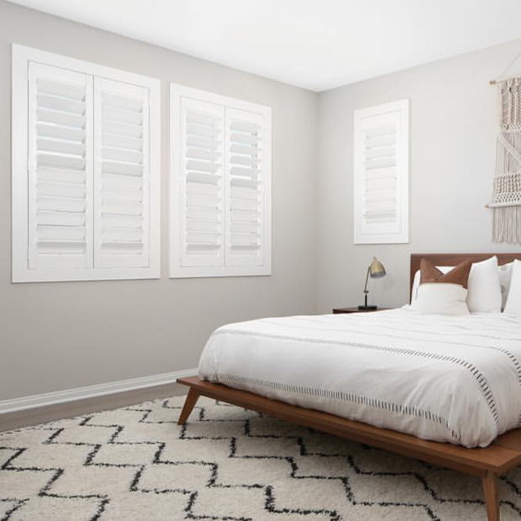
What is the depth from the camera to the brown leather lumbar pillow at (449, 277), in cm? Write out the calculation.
Edge pixels: (419, 271), (469, 274)
Real span parallel to the image plane ~ 32.0 cm
Span in pixels = sqrt((469 - 419)**2 + (274 - 271)**2) = 50 px
Focal length ~ 600 px
Distance from the camera = focal length * real span / span in pixels = 600 * 32.0 / 50 = 384.0 cm
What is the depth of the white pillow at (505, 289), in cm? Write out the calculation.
Edge pixels: (509, 262), (501, 311)
Real span parallel to the image plane ~ 32.0 cm
Span in pixels = sqrt((509 - 501)**2 + (311 - 262)**2) = 50 px
Distance from the camera = focal length * real span / span in pixels = 600 * 32.0 / 50 = 384.0 cm
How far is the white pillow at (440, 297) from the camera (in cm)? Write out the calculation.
Edge pixels: (412, 303), (466, 303)
Real span parallel to the image plane ~ 34.2 cm
Span in pixels = 466 - 412 = 54 px
Distance from the camera = focal length * real span / span in pixels = 600 * 34.2 / 54 = 380.0 cm
